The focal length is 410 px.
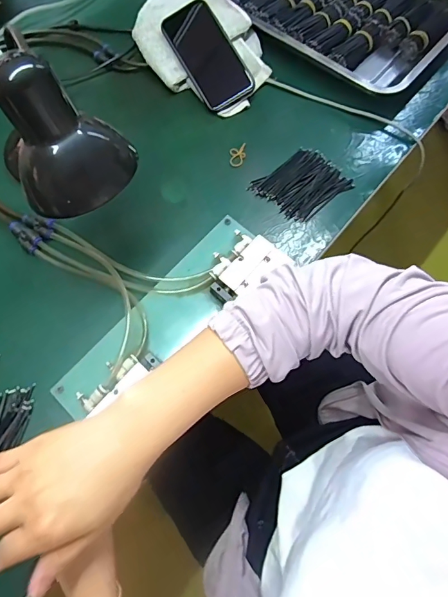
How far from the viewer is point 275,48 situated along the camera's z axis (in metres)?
0.579

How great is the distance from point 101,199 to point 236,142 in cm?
25.5

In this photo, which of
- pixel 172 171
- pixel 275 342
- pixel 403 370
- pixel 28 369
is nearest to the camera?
pixel 403 370

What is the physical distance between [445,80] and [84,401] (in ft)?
2.219

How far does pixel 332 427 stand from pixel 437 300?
363 millimetres

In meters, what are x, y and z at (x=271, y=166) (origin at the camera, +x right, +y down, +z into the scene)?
(0.065, -0.185, 0.544)

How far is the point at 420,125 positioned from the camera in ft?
1.929

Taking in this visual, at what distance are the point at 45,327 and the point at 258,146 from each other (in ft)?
1.189

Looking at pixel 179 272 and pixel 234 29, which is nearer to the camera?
pixel 179 272

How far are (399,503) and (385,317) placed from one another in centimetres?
12.1

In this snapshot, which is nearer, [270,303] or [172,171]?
[270,303]

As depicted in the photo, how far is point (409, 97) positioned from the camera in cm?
55.1

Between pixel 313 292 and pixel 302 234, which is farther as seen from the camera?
pixel 302 234

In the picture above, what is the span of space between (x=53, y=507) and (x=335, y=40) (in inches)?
25.86

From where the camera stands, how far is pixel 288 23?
0.581 meters

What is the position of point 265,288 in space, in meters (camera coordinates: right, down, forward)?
(0.036, -0.013, 0.362)

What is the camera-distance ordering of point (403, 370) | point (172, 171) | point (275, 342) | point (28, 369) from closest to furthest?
point (403, 370) → point (275, 342) → point (28, 369) → point (172, 171)

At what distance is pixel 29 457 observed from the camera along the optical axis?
33.8cm

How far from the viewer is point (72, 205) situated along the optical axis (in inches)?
14.75

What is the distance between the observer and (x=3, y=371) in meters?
0.471

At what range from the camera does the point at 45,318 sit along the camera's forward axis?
502 mm

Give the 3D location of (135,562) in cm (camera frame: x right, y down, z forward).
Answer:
(-18.5, 52.9, 96.2)

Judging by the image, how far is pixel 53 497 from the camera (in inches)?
12.74
